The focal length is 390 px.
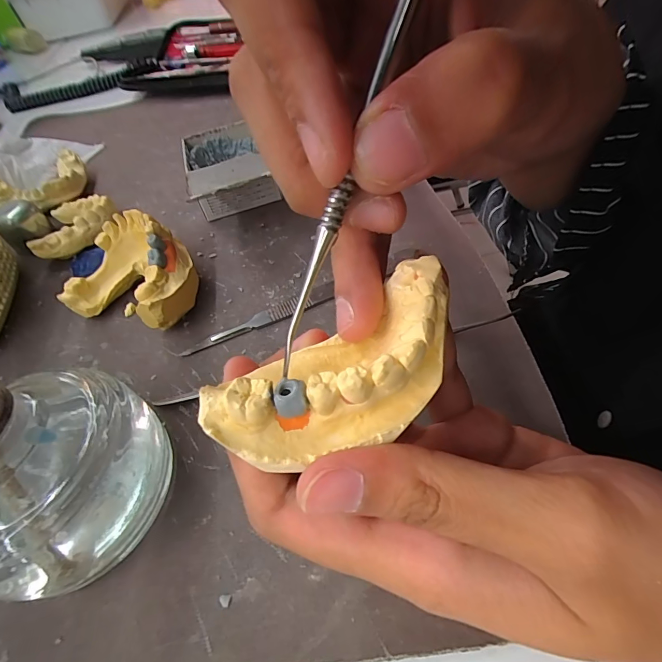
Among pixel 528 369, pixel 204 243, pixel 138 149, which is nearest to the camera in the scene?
pixel 528 369

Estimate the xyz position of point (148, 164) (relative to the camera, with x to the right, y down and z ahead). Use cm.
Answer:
(-15.4, -14.0, 32.6)

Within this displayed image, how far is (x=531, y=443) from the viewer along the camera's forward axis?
0.126 m

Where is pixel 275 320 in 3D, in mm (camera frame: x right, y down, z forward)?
(-29, -6, 203)

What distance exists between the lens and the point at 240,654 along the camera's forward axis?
0.117 m

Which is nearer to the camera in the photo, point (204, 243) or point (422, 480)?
point (422, 480)

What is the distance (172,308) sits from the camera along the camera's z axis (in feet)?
0.645

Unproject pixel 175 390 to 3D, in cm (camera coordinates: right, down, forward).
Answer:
(-7.4, 2.8, 18.5)

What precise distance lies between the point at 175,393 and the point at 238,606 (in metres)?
0.093

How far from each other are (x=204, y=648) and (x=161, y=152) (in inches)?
14.09

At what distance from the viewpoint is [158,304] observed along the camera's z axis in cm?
18.8

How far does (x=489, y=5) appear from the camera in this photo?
8.7 cm

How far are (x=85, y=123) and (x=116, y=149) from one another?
0.095 metres

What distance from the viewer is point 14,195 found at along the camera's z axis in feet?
0.943

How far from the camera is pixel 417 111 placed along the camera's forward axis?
7.0cm

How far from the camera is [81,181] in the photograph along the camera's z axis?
30.5 cm

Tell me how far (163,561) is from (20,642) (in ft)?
0.156

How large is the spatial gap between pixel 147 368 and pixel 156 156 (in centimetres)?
23.0

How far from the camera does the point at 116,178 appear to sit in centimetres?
32.5

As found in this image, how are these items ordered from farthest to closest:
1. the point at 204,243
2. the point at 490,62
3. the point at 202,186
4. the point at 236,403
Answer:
1. the point at 204,243
2. the point at 202,186
3. the point at 236,403
4. the point at 490,62

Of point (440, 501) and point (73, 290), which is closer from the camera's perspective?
point (440, 501)

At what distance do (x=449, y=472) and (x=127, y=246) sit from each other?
0.703 ft

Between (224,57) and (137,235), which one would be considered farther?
(224,57)
